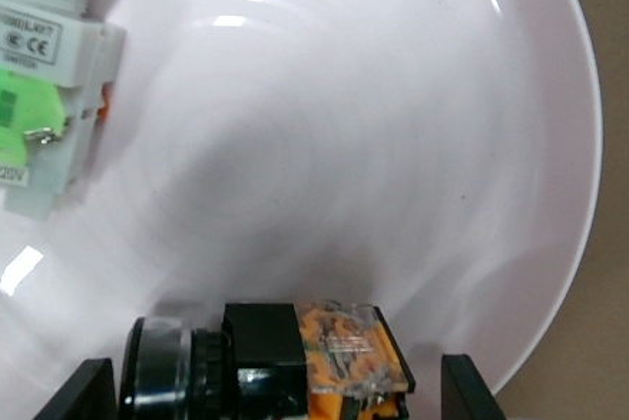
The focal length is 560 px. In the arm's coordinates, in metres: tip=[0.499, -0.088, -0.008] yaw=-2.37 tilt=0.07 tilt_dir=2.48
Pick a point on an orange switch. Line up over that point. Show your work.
Orange switch: pixel (270, 399)
Spot straight below the gripper: (277, 366)
Gap right in the image: about 0.000 m
Gap up in the image: about 0.013 m, after correcting for the viewing angle (in raw pixels, the point is below the landing spot)
Image right, in the arm's axes = (cos(yaw), sin(yaw)) = (cos(-2.37), sin(-2.37)) = (-0.717, -0.697)
Image up, in the arm's axes = (-sin(yaw), cos(yaw)) = (0.697, -0.717)
Move = gap right * image right + gap up * image up = 0.000 * (-0.717, -0.697) + 0.013 * (0.697, -0.717) = (0.009, -0.009) m
Target = tip + move = (0.499, -0.088) + (0.009, -0.009) = (0.508, -0.097) m
Distance to move = sqrt(0.009^2 + (-0.009)^2) = 0.013 m
Lined up to begin with (within 0.02 m)? 0.013 < 0.02, so yes
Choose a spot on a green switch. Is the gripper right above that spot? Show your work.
Green switch: pixel (12, 33)
Spot straight below the gripper: (277, 366)
Gap right in the image: about -0.055 m
Gap up in the image: about 0.095 m
Image right, in the arm's axes = (cos(yaw), sin(yaw)) = (cos(-2.37), sin(-2.37)) = (-0.717, -0.697)
Image up, in the arm's axes = (-sin(yaw), cos(yaw)) = (0.697, -0.717)
Move = gap right * image right + gap up * image up = -0.055 * (-0.717, -0.697) + 0.095 * (0.697, -0.717) = (0.106, -0.030) m
Target = tip + move = (0.499, -0.088) + (0.106, -0.030) = (0.605, -0.118) m
Distance to move = sqrt(0.106^2 + (-0.030)^2) = 0.110 m
Lined up (within 0.02 m)? 0.110 >= 0.02, so no
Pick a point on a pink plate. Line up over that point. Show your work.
Pink plate: pixel (325, 105)
Spot straight below the gripper: (277, 366)
Gap right in the image: about 0.015 m
Gap up in the image: about 0.077 m
Image right, in the arm's axes = (cos(yaw), sin(yaw)) = (cos(-2.37), sin(-2.37)) = (-0.717, -0.697)
Image up, in the arm's axes = (-sin(yaw), cos(yaw)) = (0.697, -0.717)
Move = gap right * image right + gap up * image up = 0.015 * (-0.717, -0.697) + 0.077 * (0.697, -0.717) = (0.043, -0.066) m
Target = tip + move = (0.499, -0.088) + (0.043, -0.066) = (0.542, -0.154) m
Distance to move = sqrt(0.043^2 + (-0.066)^2) = 0.079 m
Lined up to begin with (within 0.02 m)? 0.079 >= 0.02, so no
